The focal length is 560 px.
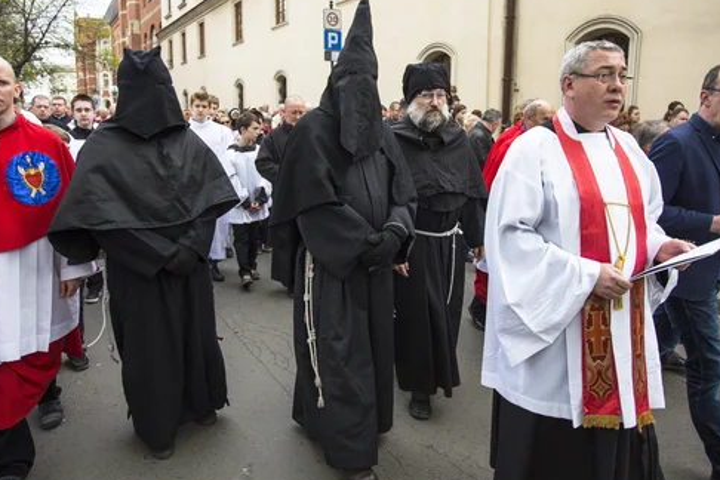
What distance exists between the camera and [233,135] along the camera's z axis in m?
8.17

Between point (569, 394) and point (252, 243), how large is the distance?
5006mm

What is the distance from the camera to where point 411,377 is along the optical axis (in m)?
3.60

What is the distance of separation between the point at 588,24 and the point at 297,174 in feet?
30.6

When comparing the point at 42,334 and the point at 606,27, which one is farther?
the point at 606,27

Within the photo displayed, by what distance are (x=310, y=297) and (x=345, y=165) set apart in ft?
2.33

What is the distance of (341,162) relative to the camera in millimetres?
2862

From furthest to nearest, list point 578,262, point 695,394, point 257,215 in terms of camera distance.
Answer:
point 257,215 → point 695,394 → point 578,262

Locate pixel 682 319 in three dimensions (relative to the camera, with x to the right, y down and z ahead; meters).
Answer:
(1.64, 0.40, 2.84)

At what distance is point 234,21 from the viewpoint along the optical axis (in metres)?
25.1

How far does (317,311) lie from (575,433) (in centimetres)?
131

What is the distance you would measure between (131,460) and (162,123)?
1877 millimetres

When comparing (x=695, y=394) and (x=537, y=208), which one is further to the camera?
(x=695, y=394)

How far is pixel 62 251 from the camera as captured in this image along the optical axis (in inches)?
111

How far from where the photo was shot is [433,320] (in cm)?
357

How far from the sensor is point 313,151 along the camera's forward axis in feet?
9.13

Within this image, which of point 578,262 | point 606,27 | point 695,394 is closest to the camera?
point 578,262

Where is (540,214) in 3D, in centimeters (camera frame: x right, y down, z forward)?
(70, -10, 217)

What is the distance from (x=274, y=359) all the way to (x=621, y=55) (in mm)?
3355

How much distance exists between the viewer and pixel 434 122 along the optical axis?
360 cm

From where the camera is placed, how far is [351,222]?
2743 millimetres

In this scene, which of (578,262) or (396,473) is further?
(396,473)

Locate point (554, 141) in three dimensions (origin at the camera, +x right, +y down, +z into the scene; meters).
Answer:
(0.78, -0.40, 2.23)
